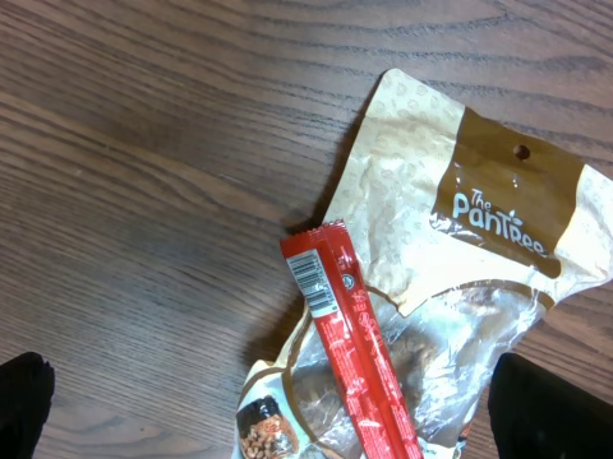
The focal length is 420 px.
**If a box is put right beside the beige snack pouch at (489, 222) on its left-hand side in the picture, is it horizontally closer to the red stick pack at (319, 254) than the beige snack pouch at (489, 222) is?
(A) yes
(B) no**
A

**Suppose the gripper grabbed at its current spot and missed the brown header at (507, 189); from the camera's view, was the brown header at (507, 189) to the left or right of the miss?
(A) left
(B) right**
B

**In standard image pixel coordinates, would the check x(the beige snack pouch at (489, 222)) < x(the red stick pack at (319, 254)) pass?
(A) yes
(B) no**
B

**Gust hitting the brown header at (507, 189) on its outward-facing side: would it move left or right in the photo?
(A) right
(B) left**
B

